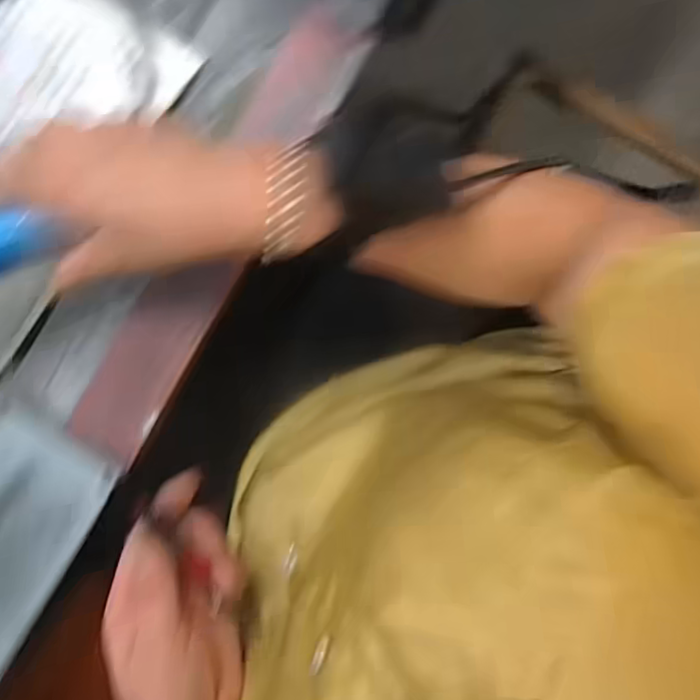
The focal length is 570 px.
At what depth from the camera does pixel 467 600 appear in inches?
8.90

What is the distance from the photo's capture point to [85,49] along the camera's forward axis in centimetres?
33.6

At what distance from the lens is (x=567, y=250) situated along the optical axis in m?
0.284

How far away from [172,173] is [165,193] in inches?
0.41

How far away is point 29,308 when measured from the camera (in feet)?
1.155

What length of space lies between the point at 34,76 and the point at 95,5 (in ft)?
0.198

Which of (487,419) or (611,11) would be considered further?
(611,11)

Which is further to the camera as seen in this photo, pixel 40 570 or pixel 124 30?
pixel 40 570

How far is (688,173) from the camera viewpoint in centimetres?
72.2

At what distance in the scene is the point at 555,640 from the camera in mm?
196

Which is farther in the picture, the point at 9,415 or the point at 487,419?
the point at 9,415

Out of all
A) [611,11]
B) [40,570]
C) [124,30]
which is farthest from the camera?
[611,11]

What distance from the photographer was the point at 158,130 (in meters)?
0.265

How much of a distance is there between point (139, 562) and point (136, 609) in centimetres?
2.2

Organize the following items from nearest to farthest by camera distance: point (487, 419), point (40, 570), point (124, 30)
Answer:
1. point (487, 419)
2. point (124, 30)
3. point (40, 570)

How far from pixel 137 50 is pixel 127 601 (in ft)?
1.059

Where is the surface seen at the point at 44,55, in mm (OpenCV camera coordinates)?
(-198, -192, 338)

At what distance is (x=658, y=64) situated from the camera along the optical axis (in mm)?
947

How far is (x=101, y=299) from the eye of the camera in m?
0.357

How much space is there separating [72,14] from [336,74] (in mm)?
174

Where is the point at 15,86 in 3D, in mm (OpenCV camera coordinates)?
(-215, -170, 336)

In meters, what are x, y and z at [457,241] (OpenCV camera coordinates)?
(0.053, -0.056, 0.282)

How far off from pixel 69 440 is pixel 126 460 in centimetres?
3.8
